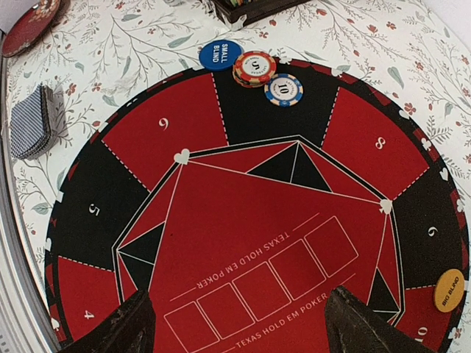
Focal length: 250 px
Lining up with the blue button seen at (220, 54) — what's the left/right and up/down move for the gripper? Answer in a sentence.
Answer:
Lining the jaws up with the blue button seen at (220, 54) requires a translation of 19mm to the left and 99mm up.
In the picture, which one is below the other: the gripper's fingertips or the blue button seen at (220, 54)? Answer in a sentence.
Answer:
In the picture, the gripper's fingertips are below the blue button seen at (220, 54).
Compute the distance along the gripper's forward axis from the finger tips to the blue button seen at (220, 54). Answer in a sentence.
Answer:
Counting only the direction the gripper points, the blue button seen at (220, 54) is ahead of the jaw tips by 229mm.
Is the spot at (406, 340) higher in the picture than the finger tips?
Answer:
No.
